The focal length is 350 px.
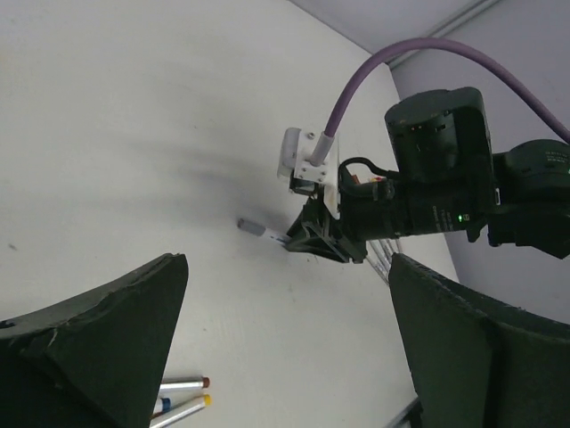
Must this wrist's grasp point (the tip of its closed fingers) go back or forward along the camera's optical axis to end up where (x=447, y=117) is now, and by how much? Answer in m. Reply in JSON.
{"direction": "forward", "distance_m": 0.094}

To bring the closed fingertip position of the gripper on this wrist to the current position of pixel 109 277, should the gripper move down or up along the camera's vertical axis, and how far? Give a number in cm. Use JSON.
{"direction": "down", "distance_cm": 3.0}

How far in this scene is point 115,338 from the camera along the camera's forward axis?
0.295 ft

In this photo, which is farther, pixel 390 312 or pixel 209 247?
pixel 390 312

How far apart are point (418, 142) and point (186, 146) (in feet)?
0.756

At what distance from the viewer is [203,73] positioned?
1.370 ft

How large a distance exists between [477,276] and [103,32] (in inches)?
32.78

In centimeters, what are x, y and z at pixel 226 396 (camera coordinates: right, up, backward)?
(-5.3, -16.1, -31.4)

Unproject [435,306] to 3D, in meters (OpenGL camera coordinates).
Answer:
(0.043, -0.025, -0.099)

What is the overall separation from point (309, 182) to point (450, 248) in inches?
26.67

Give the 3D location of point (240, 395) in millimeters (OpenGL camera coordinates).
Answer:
(-42, -166, -324)

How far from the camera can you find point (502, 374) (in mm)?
68

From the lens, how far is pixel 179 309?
14.1 centimetres

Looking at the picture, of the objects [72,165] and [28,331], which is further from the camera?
[72,165]

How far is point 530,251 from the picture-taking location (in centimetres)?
72.9

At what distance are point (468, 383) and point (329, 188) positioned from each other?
20.4cm

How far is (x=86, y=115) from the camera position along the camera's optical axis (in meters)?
0.301

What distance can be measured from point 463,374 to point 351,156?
554mm

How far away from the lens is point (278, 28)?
572mm

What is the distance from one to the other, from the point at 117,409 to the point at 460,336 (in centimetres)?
9.0

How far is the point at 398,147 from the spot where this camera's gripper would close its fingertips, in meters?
0.166

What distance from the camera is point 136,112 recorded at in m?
0.337

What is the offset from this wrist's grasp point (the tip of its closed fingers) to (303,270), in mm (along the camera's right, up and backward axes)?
(22, -48, -288)

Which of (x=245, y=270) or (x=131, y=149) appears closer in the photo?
(x=131, y=149)

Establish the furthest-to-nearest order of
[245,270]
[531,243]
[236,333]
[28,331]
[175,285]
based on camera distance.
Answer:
1. [245,270]
2. [236,333]
3. [531,243]
4. [175,285]
5. [28,331]

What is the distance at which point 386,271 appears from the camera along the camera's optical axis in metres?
0.575

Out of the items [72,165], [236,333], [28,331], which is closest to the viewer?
[28,331]
